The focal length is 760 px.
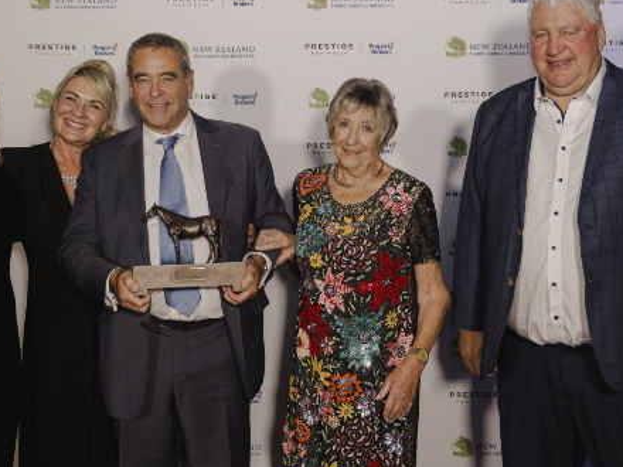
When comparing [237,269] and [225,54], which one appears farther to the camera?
[225,54]

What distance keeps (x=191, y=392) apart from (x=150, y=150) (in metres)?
0.78

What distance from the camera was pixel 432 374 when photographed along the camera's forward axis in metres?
3.28

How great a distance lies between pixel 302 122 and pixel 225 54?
0.44m

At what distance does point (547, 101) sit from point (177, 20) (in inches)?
68.4

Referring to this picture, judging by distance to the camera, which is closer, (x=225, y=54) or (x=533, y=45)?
(x=533, y=45)

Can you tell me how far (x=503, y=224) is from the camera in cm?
216

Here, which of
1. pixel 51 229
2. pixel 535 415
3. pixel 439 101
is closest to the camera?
pixel 535 415

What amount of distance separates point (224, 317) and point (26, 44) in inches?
67.9

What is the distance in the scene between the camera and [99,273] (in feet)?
7.39

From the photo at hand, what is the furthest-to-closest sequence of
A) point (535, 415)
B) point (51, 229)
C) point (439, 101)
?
point (439, 101)
point (51, 229)
point (535, 415)

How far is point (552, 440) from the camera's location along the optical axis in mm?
2136

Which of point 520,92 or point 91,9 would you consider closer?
point 520,92

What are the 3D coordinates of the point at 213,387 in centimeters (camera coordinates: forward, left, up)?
(233, 30, -47)

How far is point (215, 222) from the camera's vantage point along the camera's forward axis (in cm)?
227

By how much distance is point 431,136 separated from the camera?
3.27 meters

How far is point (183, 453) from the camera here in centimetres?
249

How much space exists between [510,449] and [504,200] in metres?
0.73

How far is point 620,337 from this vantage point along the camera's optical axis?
2.01m

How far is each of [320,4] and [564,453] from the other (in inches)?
81.1

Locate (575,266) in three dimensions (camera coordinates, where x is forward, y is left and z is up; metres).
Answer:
(2.08, -0.72, -0.09)

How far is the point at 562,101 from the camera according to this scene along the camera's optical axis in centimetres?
217

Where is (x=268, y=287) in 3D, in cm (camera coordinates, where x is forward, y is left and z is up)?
(331, 19, -24)
